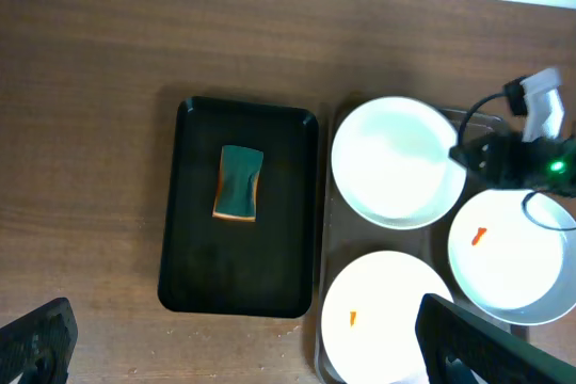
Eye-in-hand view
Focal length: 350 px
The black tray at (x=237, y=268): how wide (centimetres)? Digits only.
20.7
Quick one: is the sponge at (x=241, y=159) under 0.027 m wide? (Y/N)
N
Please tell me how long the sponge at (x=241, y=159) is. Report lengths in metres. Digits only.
0.095
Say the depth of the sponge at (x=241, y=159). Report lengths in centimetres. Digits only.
45.6
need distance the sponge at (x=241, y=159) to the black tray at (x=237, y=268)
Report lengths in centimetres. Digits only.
14.4
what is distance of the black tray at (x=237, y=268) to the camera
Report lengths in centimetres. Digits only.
45.9
